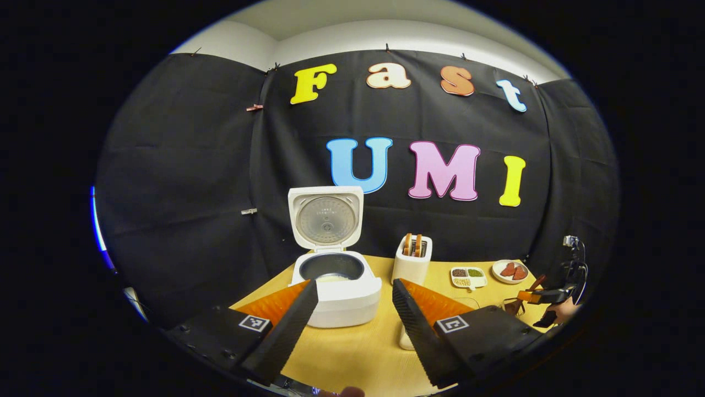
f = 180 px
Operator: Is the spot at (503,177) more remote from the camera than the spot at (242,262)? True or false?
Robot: False
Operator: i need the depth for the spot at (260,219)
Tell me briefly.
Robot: The camera is 987 millimeters from the spot at (260,219).
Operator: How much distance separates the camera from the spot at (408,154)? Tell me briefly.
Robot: 769 millimeters or so.
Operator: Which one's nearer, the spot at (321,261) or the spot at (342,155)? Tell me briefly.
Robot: The spot at (321,261).
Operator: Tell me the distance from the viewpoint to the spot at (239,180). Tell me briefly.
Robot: 862 millimeters or so.
